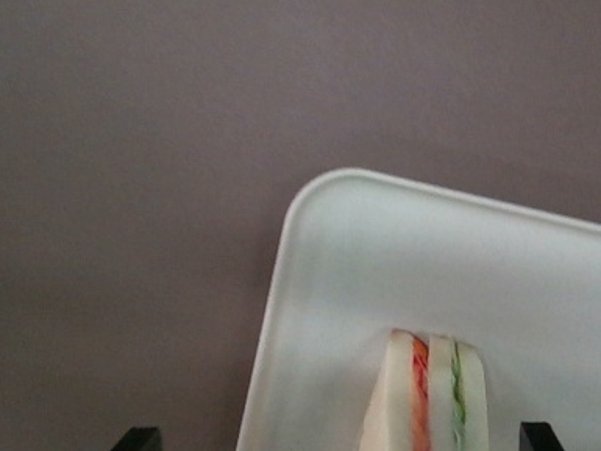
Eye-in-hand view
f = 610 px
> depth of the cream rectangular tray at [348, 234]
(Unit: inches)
approximately 11.8 in
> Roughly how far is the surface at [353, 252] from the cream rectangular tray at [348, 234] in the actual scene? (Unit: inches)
approximately 0.3 in
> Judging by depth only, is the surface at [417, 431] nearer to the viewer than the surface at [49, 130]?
yes
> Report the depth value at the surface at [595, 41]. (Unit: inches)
approximately 10.8 in
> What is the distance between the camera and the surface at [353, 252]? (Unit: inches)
approximately 11.8 in
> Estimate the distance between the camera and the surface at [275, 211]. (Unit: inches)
approximately 12.2 in
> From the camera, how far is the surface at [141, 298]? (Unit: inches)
approximately 12.8 in
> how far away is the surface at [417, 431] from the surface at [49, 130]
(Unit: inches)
approximately 9.2 in
